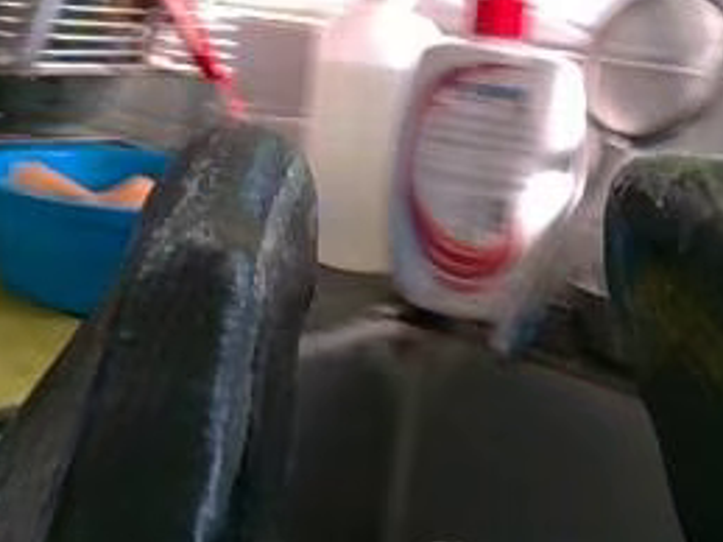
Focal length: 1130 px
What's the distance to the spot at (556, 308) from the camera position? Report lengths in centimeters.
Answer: 52.3 cm.
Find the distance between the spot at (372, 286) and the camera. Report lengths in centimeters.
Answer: 57.1 cm.
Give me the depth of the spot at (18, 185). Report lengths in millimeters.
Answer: 472 mm.
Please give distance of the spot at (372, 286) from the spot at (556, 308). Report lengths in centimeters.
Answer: 9.7 cm.
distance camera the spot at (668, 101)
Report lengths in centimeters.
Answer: 51.1 cm.
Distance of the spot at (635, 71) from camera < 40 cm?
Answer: No.
